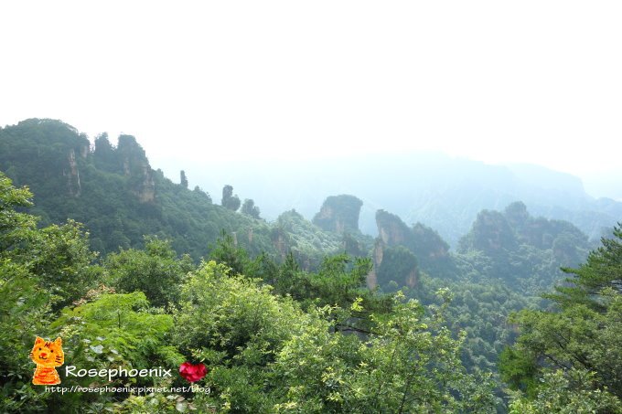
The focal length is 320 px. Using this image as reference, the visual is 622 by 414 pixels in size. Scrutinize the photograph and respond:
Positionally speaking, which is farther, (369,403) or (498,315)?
(498,315)

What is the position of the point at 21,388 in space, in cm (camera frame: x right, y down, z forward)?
(-341, 214, 373)

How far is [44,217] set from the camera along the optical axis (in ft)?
157

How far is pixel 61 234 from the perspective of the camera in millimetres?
14875

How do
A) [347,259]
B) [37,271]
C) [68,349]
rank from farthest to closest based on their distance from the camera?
1. [347,259]
2. [37,271]
3. [68,349]

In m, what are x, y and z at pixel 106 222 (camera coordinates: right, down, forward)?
(-36.62, 2.79, 56.75)

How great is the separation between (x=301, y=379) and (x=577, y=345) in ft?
51.2

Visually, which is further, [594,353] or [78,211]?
[78,211]

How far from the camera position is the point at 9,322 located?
4051 mm

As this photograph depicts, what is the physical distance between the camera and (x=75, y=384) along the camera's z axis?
398 cm

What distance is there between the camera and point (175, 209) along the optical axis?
76125 millimetres

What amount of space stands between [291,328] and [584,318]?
21.1 meters

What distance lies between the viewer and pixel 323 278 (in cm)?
1944

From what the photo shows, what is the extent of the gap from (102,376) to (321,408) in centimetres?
336

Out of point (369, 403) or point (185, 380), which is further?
point (185, 380)

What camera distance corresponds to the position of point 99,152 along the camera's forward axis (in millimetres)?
76812

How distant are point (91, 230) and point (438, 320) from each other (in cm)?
6186

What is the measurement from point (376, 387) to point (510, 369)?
60.9 feet

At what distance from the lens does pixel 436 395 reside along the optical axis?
596cm

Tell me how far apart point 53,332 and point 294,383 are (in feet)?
13.1

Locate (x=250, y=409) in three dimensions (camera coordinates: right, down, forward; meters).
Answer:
(-1.18, 3.93, 6.12)

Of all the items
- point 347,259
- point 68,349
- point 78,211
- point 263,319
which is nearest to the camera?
point 68,349

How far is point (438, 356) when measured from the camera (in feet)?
20.2
